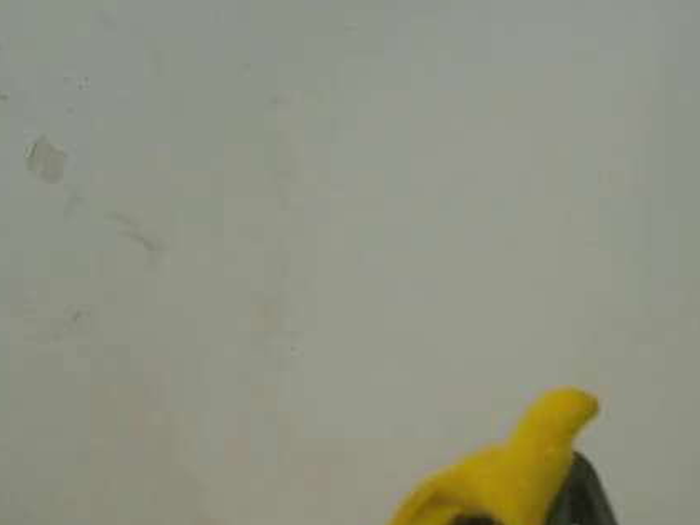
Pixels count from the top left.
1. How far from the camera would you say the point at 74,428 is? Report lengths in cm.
Approximately 38.9 centimetres.
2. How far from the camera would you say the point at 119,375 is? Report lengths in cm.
Approximately 37.6 centimetres.
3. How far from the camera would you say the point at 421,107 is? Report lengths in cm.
Approximately 32.2 centimetres.
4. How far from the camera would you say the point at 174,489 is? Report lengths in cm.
Approximately 37.4 centimetres.
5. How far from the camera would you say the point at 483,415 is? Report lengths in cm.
Approximately 31.6 centimetres.
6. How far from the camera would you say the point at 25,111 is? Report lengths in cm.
Approximately 39.1 centimetres.
